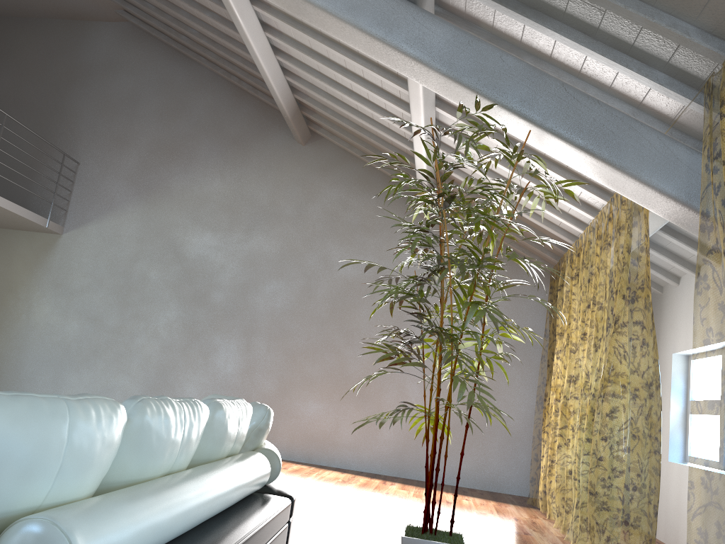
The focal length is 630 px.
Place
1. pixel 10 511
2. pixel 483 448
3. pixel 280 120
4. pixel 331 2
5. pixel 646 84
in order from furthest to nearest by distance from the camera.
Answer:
pixel 280 120 → pixel 483 448 → pixel 331 2 → pixel 646 84 → pixel 10 511

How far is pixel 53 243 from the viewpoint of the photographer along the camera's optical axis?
28.4ft

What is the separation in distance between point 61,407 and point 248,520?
2.65 ft

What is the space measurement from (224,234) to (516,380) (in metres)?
4.20

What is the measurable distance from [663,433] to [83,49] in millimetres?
9053

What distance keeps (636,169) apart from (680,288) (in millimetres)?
2735

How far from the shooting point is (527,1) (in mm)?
3552

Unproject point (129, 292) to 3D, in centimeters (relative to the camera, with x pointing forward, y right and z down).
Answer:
(837, -311, 28)

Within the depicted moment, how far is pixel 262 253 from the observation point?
325 inches

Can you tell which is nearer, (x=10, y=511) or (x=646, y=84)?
(x=10, y=511)

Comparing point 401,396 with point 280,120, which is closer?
point 401,396

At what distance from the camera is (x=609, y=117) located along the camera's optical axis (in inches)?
135

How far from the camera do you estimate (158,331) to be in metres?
8.21

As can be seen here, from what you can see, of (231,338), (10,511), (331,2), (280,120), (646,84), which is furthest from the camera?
(280,120)

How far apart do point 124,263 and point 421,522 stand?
5.57 metres

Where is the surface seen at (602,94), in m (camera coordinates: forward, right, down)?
(3.87, 1.48, -1.09)

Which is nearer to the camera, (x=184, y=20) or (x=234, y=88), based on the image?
(x=184, y=20)

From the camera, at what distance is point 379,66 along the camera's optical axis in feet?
18.0

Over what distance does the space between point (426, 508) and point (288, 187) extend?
6035 mm

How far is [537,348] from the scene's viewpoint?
299 inches

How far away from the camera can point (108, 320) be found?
8323 millimetres

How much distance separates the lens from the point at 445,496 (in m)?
6.35

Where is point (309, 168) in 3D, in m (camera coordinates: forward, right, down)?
(8.45, -0.72, -1.39)
